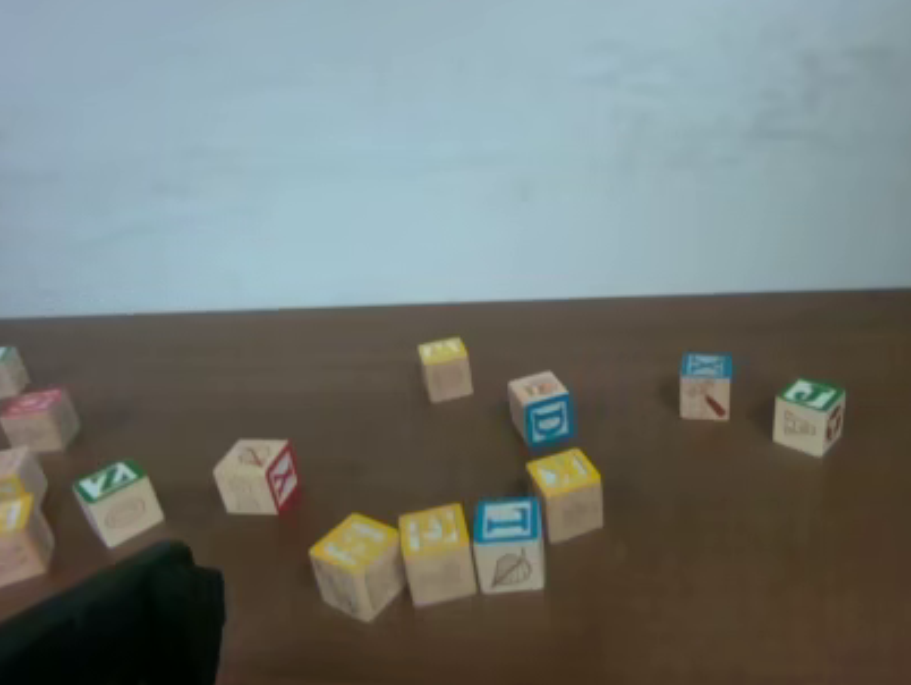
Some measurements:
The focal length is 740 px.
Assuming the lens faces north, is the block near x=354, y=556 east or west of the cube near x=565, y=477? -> west
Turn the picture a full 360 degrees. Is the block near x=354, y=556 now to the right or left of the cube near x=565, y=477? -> left
